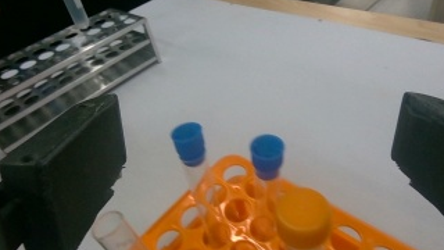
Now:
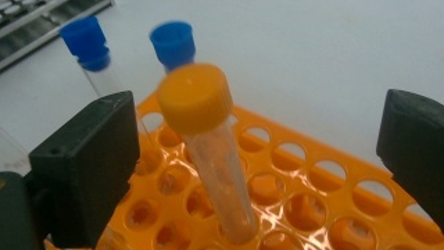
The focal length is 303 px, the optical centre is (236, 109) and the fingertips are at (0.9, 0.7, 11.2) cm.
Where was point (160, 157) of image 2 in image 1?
[228, 232]
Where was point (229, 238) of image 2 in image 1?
out of view
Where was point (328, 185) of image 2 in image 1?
out of view
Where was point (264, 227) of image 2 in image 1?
out of view
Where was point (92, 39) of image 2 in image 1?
[196, 143]
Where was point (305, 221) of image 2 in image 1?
out of view
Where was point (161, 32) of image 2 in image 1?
[259, 146]
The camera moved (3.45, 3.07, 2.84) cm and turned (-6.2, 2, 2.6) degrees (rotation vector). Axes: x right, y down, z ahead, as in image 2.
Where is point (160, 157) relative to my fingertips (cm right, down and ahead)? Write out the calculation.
In image 1: (228, 232)
Lens distortion: small
Without the rotation = (228, 232) rotated by (6.2, -2, -2.6) degrees = (223, 196)
Parallax in x = 223 - 160 = 63 px
Pixels from centre = 223 - 236 = -13 px
Depth = (focal length * move right - pixels from centre * move ahead) / parallax = (303 * 3.45 - (-13) * 2.84) / 63 = (1045.35 - (-36.92)) / 63 = 1082.27 / 63 = 17.2 cm
Right of the camera = (x - centre x) * depth / focal length = (160 - 236) * 17.2 / 303 = -4.3 cm
Down from the camera = (y - centre y) * depth / focal length = (157 - 109) * 17.2 / 303 = 2.7 cm
From the fingertips = (right, down, depth) - fingertips = (-4.3, 2.7, 17.2) - (0.9, 0.7, 11.2) = (-5.2, 2.0, 6.0) cm
Would closing now pinch that exact spot? no
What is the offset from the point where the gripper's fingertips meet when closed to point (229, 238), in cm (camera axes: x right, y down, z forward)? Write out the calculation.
In image 1: out of view, so can't triangulate
Depth by eye: about 13.6 cm
Right of the camera = (x - centre x) * depth / focal length = (229 - 236) * 13.6 / 303 = -0.3 cm
Down from the camera = (y - centre y) * depth / focal length = (238 - 109) * 13.6 / 303 = 5.8 cm
From the fingertips = (right, down, depth) - fingertips = (-0.3, 5.8, 13.6) - (0.9, 0.7, 11.2) = (-1.2, 5.1, 2.4) cm
Would closing now pinch that exact spot? no
